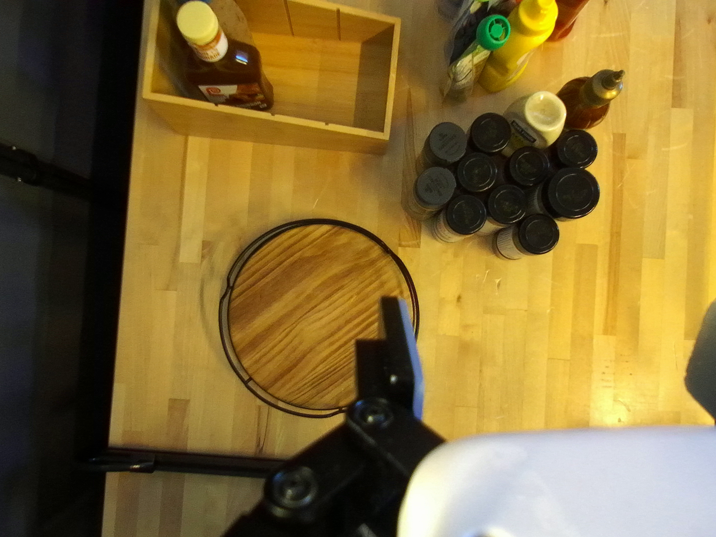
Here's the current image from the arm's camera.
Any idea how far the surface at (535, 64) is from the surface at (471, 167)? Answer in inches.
I'd say 8.7 inches.
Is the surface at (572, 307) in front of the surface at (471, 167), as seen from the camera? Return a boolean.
False
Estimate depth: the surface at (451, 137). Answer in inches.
The surface at (451, 137) sits about 22.4 inches away.
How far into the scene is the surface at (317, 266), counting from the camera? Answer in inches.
The depth is 25.5 inches.
